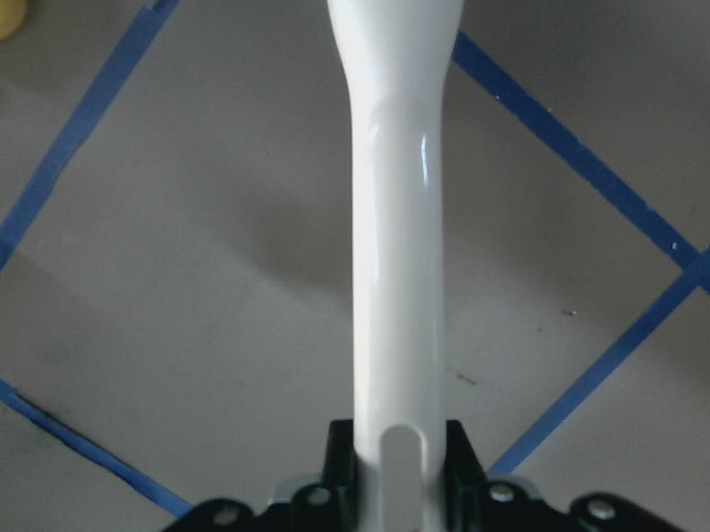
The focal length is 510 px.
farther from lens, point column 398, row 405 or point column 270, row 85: point column 270, row 85
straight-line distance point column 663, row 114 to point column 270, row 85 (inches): 6.2
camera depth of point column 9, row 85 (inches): 7.6
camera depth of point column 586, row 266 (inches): 8.7
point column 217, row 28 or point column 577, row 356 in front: point column 217, row 28
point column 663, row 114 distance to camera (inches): 8.1
